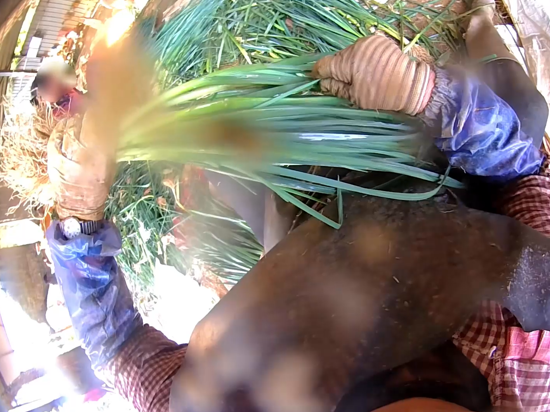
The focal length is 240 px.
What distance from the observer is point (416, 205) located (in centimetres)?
21.2

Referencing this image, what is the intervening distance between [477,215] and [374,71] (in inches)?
6.94

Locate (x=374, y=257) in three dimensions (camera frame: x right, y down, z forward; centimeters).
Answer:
(8.6, 4.5, 19.1)

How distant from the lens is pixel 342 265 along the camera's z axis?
0.665ft

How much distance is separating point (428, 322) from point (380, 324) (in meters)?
0.036

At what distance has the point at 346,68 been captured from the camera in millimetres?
207

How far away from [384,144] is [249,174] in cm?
18.9

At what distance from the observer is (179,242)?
1166 mm

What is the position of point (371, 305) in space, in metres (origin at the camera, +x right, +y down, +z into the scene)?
(0.072, 0.077, 0.160)

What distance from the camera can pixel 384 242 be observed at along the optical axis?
19.7 cm

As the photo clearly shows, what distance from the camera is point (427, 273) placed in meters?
0.156

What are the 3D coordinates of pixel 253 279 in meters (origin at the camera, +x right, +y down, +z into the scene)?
(-0.024, 0.075, 0.236)

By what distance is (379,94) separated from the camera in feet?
0.700

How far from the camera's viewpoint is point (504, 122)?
0.162 metres

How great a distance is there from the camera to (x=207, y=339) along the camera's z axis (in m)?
0.191
